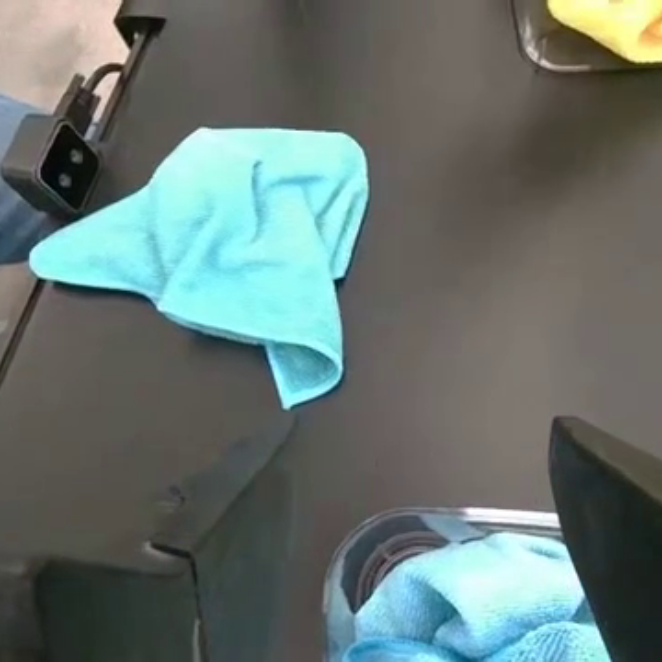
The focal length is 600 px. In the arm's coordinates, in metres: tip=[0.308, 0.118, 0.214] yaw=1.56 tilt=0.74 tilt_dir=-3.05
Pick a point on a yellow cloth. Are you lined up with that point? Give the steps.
Yellow cloth: at (657, 30)
Going straight down, the gripper lands at: (433, 524)
Error right in the image: about 0.142 m
Error up in the image: about 0.281 m
Image right, in the arm's axes = (cos(yaw), sin(yaw)) = (cos(1.56), sin(1.56)) = (0.011, 1.000)
Image up, in the arm's axes = (-sin(yaw), cos(yaw)) = (-1.000, 0.011)
Move = error right * image right + error up * image up = 0.142 * (0.011, 1.000) + 0.281 * (-1.000, 0.011) = (-0.279, 0.145) m
Goal = tip + move = (0.308, 0.118) + (-0.279, 0.145) = (0.029, 0.263) m
Distance to move = sqrt((-0.279)^2 + 0.145^2) = 0.314 m
Lined up (within 0.02 m)? 0.314 >= 0.02, so no
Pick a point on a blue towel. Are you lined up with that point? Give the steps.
Blue towel: at (228, 239)
Going straight down, the gripper lands at: (433, 524)
Error right in the image: about -0.110 m
Error up in the image: about 0.147 m
Image right, in the arm's axes = (cos(yaw), sin(yaw)) = (cos(1.56), sin(1.56)) = (0.011, 1.000)
Image up, in the arm's axes = (-sin(yaw), cos(yaw)) = (-1.000, 0.011)
Move = error right * image right + error up * image up = -0.110 * (0.011, 1.000) + 0.147 * (-1.000, 0.011) = (-0.148, -0.108) m
Goal = tip + move = (0.308, 0.118) + (-0.148, -0.108) = (0.160, 0.010) m
Distance to move = sqrt((-0.148)^2 + (-0.108)^2) = 0.183 m
Lined up (within 0.02 m)? 0.183 >= 0.02, so no
